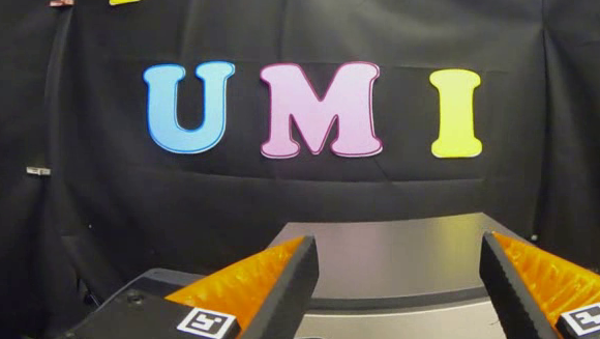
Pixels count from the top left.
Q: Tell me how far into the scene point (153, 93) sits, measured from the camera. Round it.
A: 104 cm
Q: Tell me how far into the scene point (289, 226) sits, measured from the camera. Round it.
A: 64 cm
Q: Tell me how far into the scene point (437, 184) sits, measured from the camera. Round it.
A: 93 cm
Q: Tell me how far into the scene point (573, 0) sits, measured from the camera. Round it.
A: 63 cm
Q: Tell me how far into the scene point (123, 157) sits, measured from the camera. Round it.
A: 107 cm
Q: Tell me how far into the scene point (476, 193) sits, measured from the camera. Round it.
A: 92 cm
